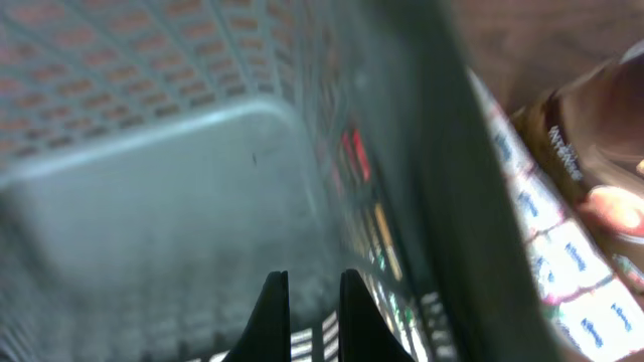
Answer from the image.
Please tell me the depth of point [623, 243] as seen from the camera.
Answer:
10.6 inches.
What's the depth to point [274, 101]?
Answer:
14.2 inches.
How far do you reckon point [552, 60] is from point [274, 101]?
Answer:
12.2 inches.
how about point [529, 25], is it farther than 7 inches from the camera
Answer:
Yes.
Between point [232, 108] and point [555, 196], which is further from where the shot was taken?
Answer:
Point [232, 108].
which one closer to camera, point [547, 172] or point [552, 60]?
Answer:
Point [547, 172].
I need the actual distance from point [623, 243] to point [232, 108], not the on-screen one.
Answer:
15.1 inches.
